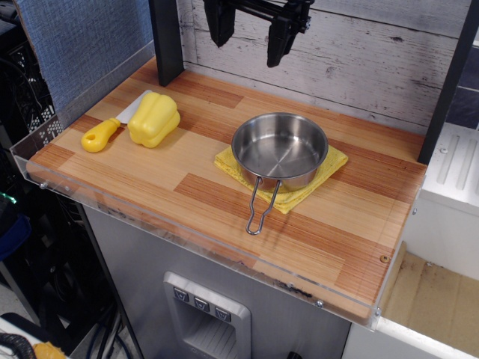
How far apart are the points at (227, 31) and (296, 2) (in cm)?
8.8
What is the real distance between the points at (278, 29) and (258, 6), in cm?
2.8
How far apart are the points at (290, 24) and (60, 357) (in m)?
0.283
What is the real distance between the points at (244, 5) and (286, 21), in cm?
4.4
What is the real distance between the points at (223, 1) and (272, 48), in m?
0.059
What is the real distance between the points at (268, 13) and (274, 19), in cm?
1.4
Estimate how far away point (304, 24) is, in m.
0.361
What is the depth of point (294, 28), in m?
0.366
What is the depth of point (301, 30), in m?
0.364
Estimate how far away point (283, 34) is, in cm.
36.4
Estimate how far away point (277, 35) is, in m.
0.369
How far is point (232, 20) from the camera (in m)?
0.416
